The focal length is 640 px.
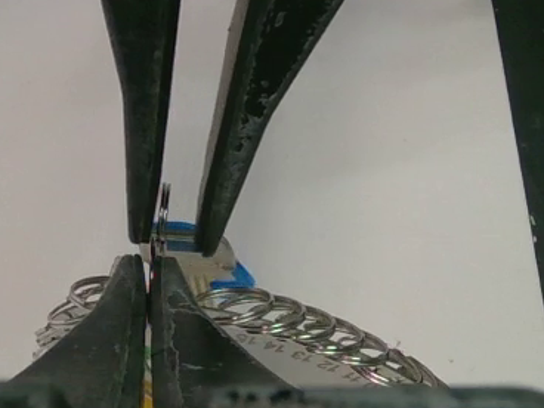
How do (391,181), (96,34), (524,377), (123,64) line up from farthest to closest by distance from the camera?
(96,34) → (391,181) → (524,377) → (123,64)

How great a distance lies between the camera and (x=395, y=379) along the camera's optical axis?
0.179m

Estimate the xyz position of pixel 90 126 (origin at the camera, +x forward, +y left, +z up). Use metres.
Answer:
(0.552, 0.162, 0.069)

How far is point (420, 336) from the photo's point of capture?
0.347 m

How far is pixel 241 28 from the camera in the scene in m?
0.116

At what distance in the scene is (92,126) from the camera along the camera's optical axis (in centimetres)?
55.2

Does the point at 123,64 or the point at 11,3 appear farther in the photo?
the point at 11,3

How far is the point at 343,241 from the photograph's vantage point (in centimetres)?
39.5

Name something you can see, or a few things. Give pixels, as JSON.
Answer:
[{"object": "silvery chain", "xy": [297, 321]}]

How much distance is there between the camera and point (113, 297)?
111 millimetres

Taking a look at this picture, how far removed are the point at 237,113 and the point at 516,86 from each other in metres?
0.339

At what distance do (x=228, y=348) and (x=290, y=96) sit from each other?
0.400 m

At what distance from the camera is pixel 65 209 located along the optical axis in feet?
1.656

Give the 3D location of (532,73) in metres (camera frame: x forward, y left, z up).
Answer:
(0.423, -0.157, 0.080)

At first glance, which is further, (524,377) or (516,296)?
(516,296)

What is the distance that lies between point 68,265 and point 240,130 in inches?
14.88

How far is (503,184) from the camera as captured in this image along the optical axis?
14.93 inches

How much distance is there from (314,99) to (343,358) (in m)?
0.314
